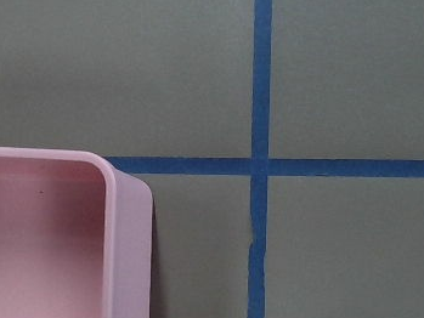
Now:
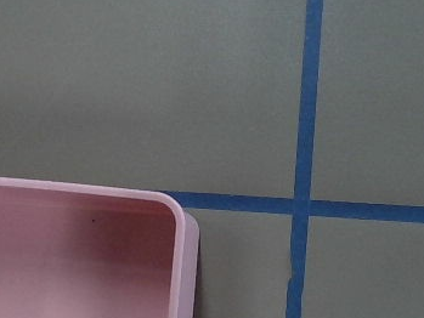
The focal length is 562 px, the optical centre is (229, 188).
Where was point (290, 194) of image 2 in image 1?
[248, 154]
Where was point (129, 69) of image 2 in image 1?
[70, 29]
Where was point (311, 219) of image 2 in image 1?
[271, 178]
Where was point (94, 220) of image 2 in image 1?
[41, 192]
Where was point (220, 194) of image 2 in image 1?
[173, 158]
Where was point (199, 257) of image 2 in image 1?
[154, 226]
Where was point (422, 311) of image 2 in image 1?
[392, 271]
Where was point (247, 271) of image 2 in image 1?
[205, 238]
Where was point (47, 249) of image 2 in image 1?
out of view
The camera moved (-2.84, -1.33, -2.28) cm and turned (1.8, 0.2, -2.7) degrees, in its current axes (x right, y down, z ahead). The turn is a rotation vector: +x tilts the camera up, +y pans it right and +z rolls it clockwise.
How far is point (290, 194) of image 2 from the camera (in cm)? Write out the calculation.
Same point in image 1: (248, 154)
Lens distortion: small
Without the rotation = (248, 154) rotated by (-1.8, -0.2, 2.7) degrees = (247, 173)
Shift in x = 247 − 290 = -43 px
Pixels from centre = 247 − 229 = 18 px
Depth = (focal length × move right − pixels from centre × move ahead) / shift = (562 × (-2.84) − 18 × (-2.28)) / (-43) = (-1596.08 − (-41.04)) / (-43) = -1555.04 / (-43) = 36.2 cm
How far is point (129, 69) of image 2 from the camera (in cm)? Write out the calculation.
Same point in image 1: (70, 29)
Lens distortion: small
Without the rotation = (70, 29) rotated by (-1.8, -0.2, 2.7) degrees = (76, 40)
Shift in x = 76 − 129 = -53 px
Pixels from centre = 76 − 229 = -153 px
Depth = (focal length × move right − pixels from centre × move ahead) / shift = (562 × (-2.84) − (-153) × (-2.28)) / (-53) = (-1596.08 − 348.84) / (-53) = -1944.92 / (-53) = 36.7 cm
